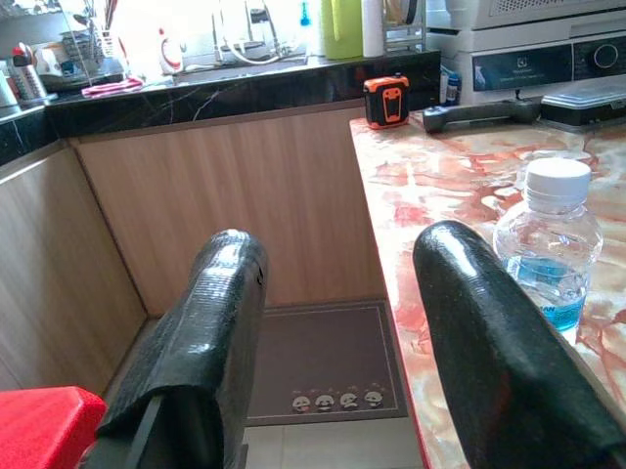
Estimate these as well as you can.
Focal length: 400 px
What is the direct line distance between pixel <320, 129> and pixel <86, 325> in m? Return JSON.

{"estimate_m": 0.89}

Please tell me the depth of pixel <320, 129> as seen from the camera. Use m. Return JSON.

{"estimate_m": 1.12}

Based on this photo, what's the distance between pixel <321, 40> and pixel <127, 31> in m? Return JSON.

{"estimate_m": 0.78}

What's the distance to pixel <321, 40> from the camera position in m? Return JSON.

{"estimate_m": 1.18}

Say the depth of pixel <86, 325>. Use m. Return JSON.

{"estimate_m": 1.14}

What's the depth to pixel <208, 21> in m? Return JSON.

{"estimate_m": 1.44}

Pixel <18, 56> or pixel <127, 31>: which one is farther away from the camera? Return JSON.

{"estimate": "pixel <127, 31>"}

